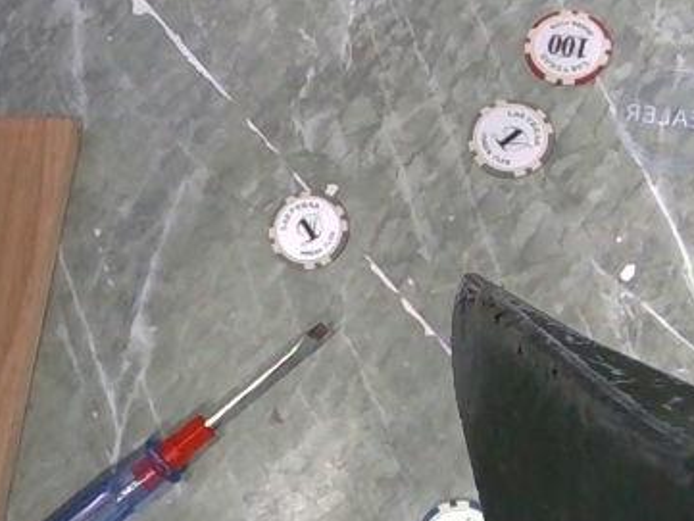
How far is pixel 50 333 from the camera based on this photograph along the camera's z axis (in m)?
0.429

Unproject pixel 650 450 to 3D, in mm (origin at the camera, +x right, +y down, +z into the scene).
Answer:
(28, 17, 82)

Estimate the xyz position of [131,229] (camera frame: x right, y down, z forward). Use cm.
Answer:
(-11.5, -1.6, 43.4)

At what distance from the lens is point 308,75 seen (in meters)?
0.438

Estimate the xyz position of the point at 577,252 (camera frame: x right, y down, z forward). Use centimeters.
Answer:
(10.4, -0.5, 40.0)

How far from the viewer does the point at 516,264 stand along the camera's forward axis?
0.403 metres

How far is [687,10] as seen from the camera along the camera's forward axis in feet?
1.365

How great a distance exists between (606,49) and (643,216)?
84 mm

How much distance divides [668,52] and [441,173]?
0.401 ft

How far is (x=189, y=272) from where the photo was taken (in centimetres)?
42.5

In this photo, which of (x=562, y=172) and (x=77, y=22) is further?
(x=77, y=22)

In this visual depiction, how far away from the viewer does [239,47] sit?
44.7 cm

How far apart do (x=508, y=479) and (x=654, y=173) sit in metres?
0.313

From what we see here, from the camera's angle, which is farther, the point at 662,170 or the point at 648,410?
the point at 662,170

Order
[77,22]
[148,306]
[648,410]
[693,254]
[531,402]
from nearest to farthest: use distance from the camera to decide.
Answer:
[648,410] < [531,402] < [693,254] < [148,306] < [77,22]

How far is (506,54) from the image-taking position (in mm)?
424

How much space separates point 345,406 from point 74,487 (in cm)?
14.2

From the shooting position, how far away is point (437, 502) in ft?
1.269

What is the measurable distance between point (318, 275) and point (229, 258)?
0.154ft

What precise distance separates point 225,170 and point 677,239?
0.218 metres

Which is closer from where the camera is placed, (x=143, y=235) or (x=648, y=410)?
(x=648, y=410)

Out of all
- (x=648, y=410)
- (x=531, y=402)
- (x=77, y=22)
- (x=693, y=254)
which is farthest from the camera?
(x=77, y=22)

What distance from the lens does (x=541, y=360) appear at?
109 mm
